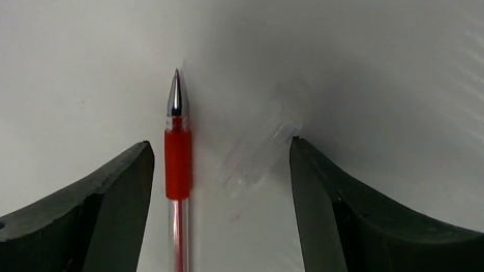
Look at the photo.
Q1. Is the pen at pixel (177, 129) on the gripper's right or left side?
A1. I'd say left.

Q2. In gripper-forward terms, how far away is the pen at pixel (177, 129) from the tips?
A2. 1.5 centimeters.

